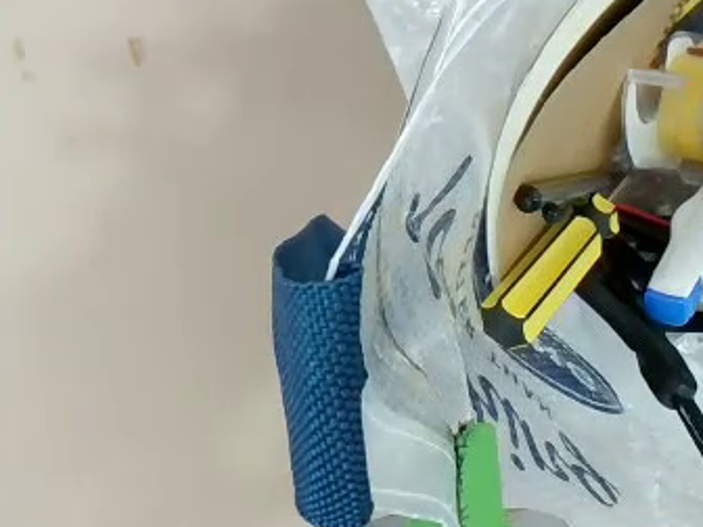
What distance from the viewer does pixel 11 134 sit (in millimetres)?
328

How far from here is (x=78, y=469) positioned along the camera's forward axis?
35.6cm

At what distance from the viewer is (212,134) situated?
33.3 centimetres

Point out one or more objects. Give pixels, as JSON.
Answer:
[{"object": "navy strap handle", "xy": [323, 394]}]

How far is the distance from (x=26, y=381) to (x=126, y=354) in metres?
0.056

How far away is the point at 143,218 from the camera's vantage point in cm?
33.7

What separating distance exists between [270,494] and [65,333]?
12.7cm

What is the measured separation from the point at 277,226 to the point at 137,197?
66 mm

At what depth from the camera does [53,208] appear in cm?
33.5

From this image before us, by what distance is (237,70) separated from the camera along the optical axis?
12.92 inches

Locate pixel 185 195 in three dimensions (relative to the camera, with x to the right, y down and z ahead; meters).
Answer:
(-0.076, -0.031, 0.337)

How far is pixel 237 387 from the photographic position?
35.3 centimetres

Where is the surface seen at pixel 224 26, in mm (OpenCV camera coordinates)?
(-59, -105, 325)

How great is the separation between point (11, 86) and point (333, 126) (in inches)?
6.02

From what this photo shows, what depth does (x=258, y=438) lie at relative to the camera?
0.358 meters
